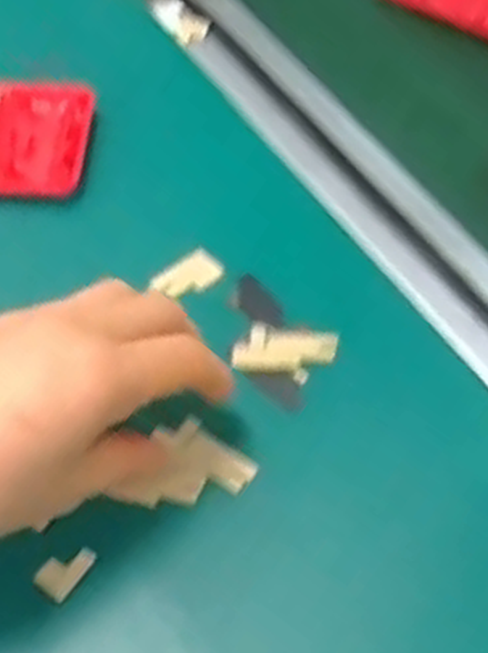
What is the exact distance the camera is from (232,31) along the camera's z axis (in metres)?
0.514

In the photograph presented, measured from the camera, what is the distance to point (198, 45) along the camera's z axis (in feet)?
1.685

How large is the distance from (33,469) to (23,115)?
8.56 inches

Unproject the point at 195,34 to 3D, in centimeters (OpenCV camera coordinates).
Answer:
(-2.3, -13.9, 51.5)

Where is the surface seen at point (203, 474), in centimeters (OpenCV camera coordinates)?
(-1.5, 5.4, 38.4)

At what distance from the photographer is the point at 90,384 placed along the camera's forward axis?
31.7cm

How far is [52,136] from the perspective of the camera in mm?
475

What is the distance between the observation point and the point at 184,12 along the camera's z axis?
523 mm

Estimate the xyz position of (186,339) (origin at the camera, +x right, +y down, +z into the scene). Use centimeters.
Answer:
(-1.9, 0.4, 35.6)

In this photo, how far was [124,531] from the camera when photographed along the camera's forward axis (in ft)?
1.231

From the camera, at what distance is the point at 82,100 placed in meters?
0.479

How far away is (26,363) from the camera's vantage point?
1.051 feet

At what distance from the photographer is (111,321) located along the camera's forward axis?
1.123 feet

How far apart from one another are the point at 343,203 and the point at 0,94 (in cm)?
16.3
